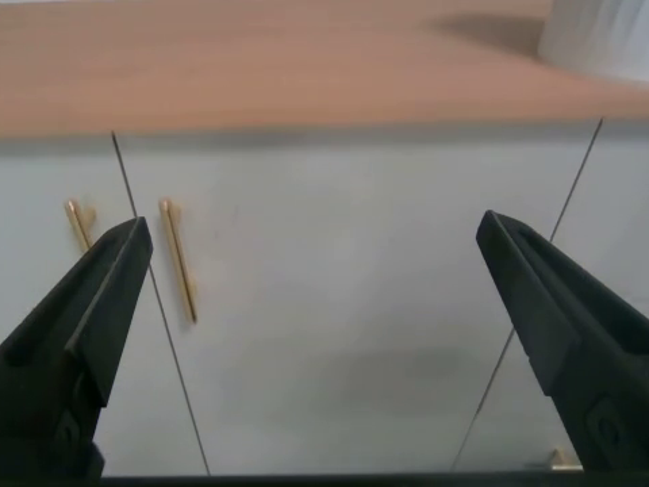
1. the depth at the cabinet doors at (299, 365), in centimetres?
55 centimetres
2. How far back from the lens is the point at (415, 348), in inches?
21 inches
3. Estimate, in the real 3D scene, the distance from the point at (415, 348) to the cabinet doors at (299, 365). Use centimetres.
14 centimetres
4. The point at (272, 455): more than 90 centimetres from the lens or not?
no
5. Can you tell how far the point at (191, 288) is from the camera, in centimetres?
43 centimetres
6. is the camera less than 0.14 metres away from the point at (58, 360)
yes
